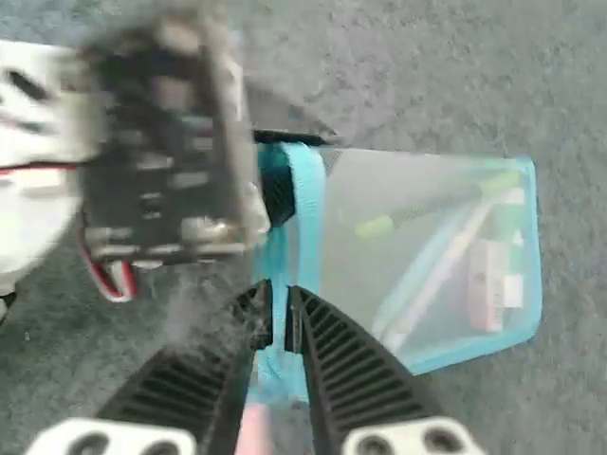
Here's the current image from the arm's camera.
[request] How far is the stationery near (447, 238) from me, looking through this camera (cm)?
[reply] 27.8 cm
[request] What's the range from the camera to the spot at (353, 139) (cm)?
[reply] 29.1 cm
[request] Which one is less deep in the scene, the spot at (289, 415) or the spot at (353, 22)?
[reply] the spot at (289, 415)
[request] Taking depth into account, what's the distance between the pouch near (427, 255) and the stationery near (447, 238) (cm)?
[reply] 1.9 cm
